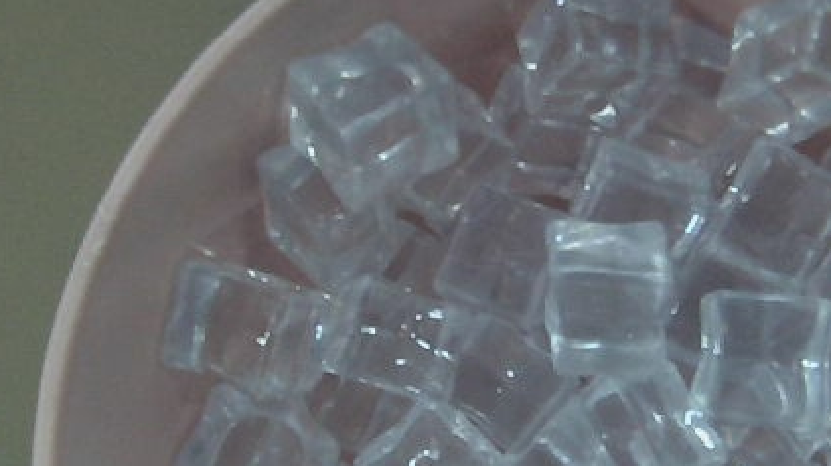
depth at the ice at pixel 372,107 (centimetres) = 16
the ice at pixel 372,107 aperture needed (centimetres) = 3
